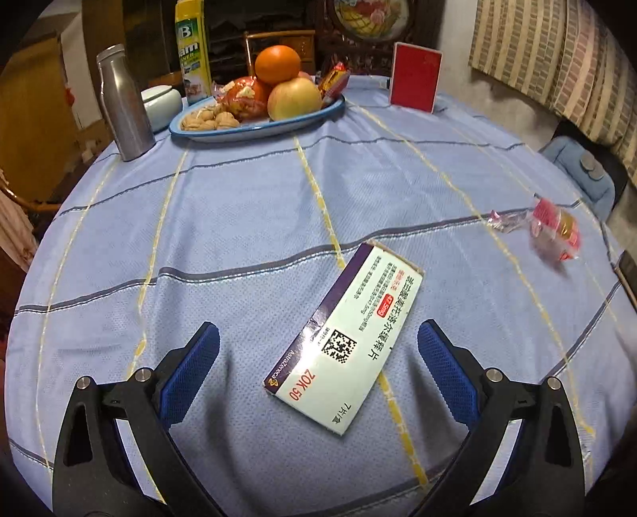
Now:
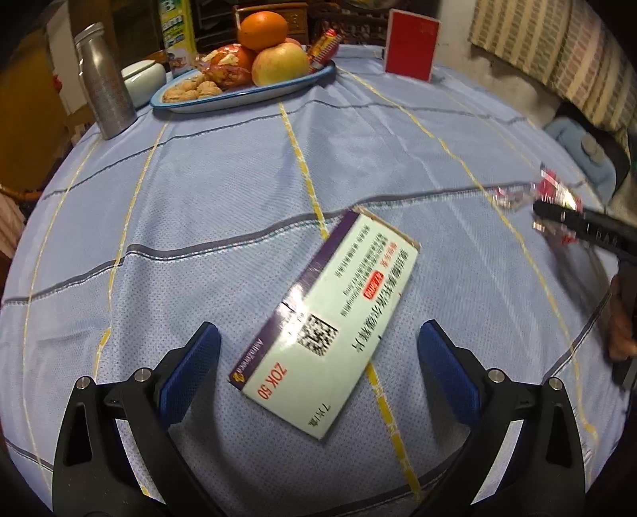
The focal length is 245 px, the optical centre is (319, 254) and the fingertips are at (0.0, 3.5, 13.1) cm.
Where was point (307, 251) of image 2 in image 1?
[327, 277]
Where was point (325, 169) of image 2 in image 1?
[340, 204]
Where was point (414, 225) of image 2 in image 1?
[418, 254]
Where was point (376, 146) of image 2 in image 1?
[384, 182]
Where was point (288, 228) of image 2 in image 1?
[309, 257]
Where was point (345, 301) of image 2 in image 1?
[362, 319]
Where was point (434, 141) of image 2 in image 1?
[438, 175]
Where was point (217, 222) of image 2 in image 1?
[244, 250]
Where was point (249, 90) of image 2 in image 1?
[265, 124]
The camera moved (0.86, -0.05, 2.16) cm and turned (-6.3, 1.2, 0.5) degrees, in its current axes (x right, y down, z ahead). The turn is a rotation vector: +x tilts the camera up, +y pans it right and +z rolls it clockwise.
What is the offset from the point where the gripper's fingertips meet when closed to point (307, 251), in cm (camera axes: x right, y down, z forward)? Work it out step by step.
In image 1: (327, 277)
Lens distortion: small
Corrected for the turn = (327, 277) rotated by (6.3, -1.2, -0.5) degrees = (322, 250)
Shift in x = 322 - 307 = 15 px
Pixels from centre = 322 - 319 = 3 px
Depth = (focal length * move right - pixels from centre * move ahead) / shift = (245 * 0.86 - 3 * 2.16) / 15 = (210.7 - 6.48) / 15 = 204.22 / 15 = 13.6 cm
Right of the camera = (x - centre x) * depth / focal length = (307 - 319) * 13.6 / 245 = -0.7 cm
Down from the camera = (y - centre y) * depth / focal length = (251 - 254) * 13.6 / 245 = -0.2 cm
Offset = (right, down, depth) - fingertips = (-0.7, -0.2, 13.6) - (0.0, 3.5, 13.1) = (-0.7, -3.7, 0.5) cm
Between the fingers? no
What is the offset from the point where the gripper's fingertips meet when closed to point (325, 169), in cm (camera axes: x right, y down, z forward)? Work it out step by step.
In image 1: (340, 204)
Lens distortion: small
Corrected for the turn = (340, 204) rotated by (6.3, -1.2, -0.5) degrees = (335, 175)
Shift in x = 335 - 325 = 10 px
Pixels from centre = 335 - 319 = 16 px
Depth = (focal length * move right - pixels from centre * move ahead) / shift = (245 * 0.86 - 16 * 2.16) / 10 = (210.7 - 34.56) / 10 = 176.14 / 10 = 17.6 cm
Right of the camera ~ 0.5 cm
Down from the camera ~ -6.4 cm
Offset = (right, down, depth) - fingertips = (0.5, -6.4, 17.6) - (0.0, 3.5, 13.1) = (0.5, -9.9, 4.5) cm
Between the fingers? no
